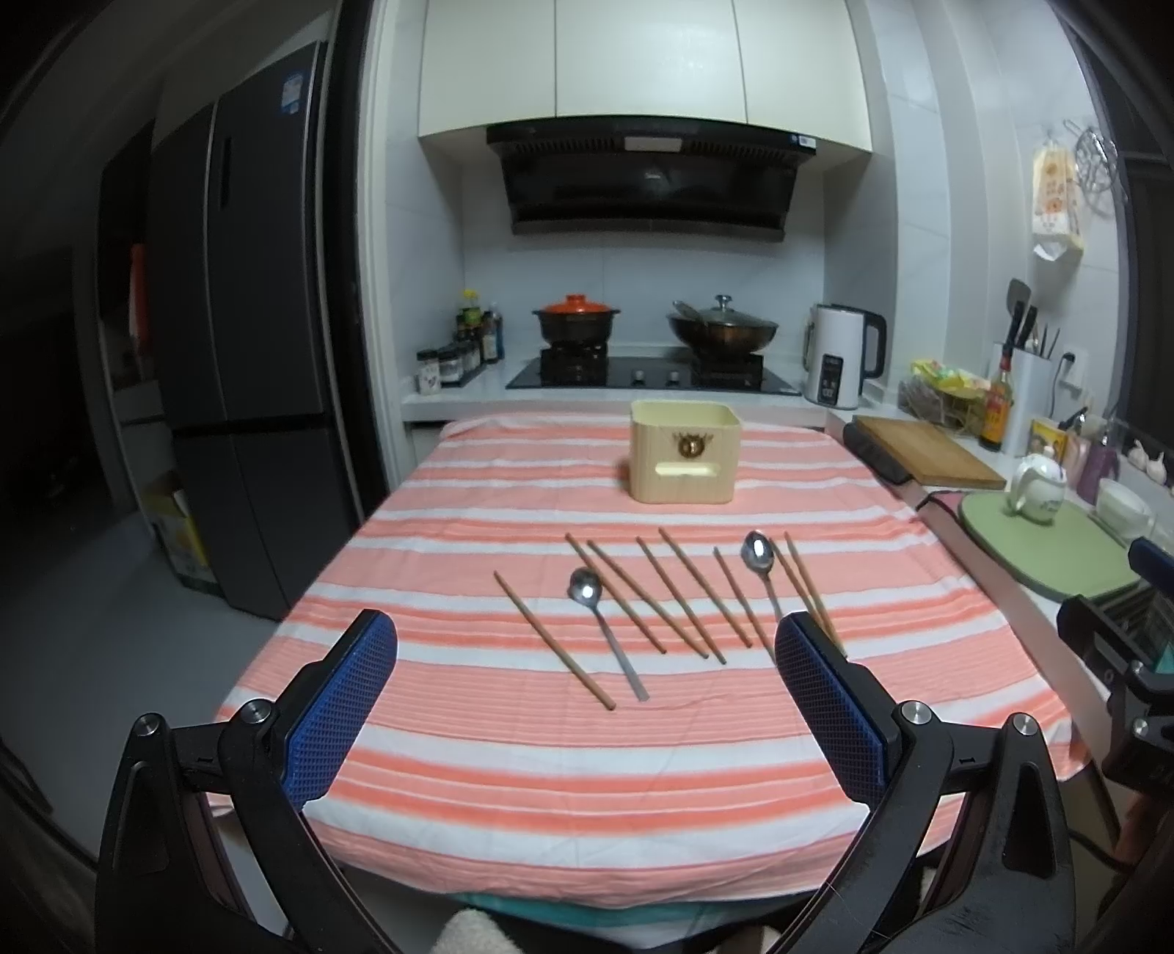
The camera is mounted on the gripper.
Which horizontal direction does the striped cloth at (486, 776) take toward the box at (687, 445) in this image, right or left? Answer in JSON.
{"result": "right"}
How must the small spoon at (585, 588) translate in the camera frame (left/right, up/down, forward/back) to arrive where the pale chopstick at (609, 704) is? (Unit: mm) Count right and up and forward as positive. Answer in JSON.
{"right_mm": 20, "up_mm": -75, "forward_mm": -125}
width of the box at (687, 445) less than 220 millimetres? Answer in JSON.
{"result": true}
